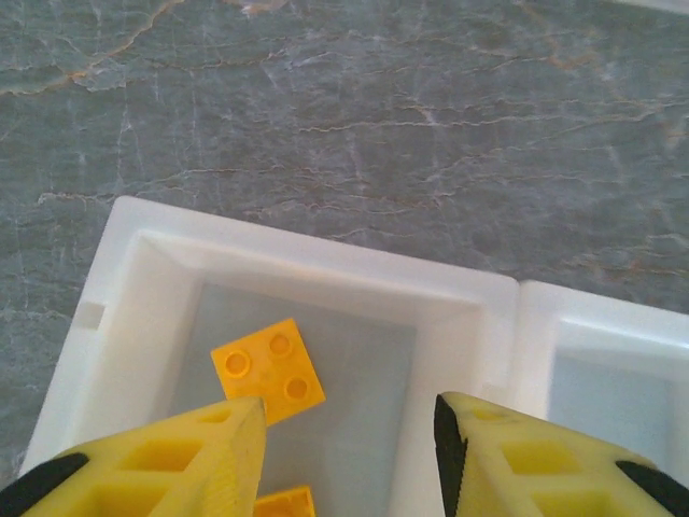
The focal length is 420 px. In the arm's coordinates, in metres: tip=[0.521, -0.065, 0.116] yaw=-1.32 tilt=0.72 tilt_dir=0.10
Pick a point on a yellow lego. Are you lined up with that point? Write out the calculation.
Yellow lego: pixel (266, 365)
Going straight down, the gripper lands at: (327, 401)
Offset right in the image ≈ -0.021 m
Offset up in the image ≈ 0.012 m
Image right, in the arm's axes = (cos(yaw), sin(yaw)) = (cos(-1.32), sin(-1.32)) = (0.248, -0.969)
Image up, in the arm's axes = (-sin(yaw), cos(yaw)) = (0.969, 0.248)
Move = offset right × image right + offset up × image up = -0.021 × (0.248, -0.969) + 0.012 × (0.969, 0.248) = (0.006, 0.023) m
New position = tip + move = (0.521, -0.065) + (0.006, 0.023) = (0.527, -0.042) m
Length of the move = √(0.006² + 0.023²) = 0.024 m
Lined up (within 0.02 m)? 0.024 ≥ 0.02, so no
